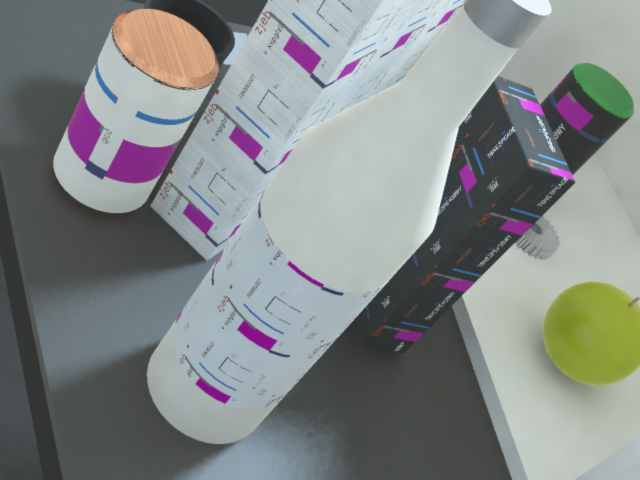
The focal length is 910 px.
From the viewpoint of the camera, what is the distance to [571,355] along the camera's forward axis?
0.665 m

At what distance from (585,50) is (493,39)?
1.852 feet

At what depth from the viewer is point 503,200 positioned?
1.750 ft

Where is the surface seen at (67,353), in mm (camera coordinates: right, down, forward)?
(-141, 64, 508)

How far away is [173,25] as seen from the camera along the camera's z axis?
0.543 metres

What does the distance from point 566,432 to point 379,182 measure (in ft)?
1.151

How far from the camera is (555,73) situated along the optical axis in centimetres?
89.2

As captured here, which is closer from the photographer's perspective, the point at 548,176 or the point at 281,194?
the point at 281,194

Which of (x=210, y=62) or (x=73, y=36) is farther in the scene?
(x=73, y=36)

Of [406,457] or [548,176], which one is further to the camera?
[406,457]

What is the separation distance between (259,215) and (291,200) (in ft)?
0.094

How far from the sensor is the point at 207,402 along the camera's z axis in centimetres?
49.1

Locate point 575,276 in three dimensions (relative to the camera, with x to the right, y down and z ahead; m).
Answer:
(0.226, 0.032, 0.802)

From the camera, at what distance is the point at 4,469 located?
4.718 ft

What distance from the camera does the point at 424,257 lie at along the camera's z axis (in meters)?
0.586

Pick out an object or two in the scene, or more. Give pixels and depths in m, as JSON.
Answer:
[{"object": "bottle", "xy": [329, 232], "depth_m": 0.402}]

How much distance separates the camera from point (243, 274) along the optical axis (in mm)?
442

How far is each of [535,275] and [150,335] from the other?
1.198 ft
